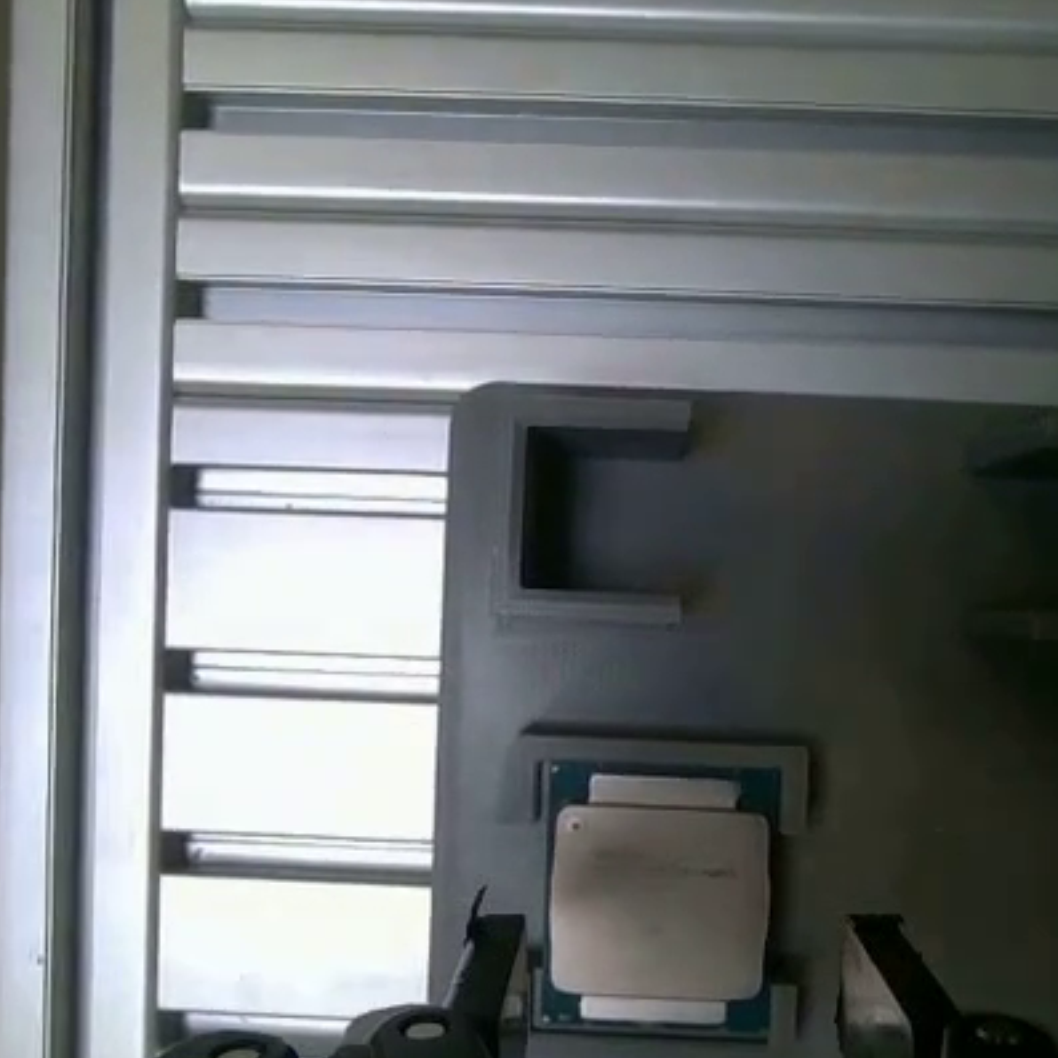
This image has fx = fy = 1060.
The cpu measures 4.3 cm across.
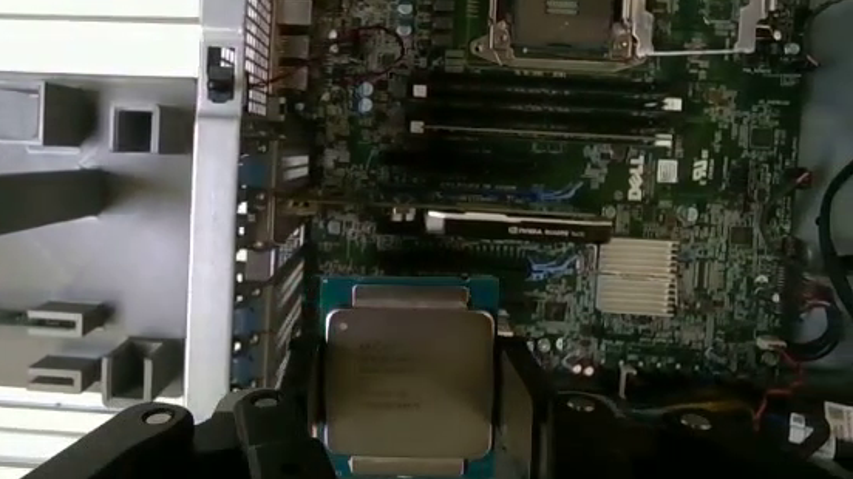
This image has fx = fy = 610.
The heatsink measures 4.7 cm across.
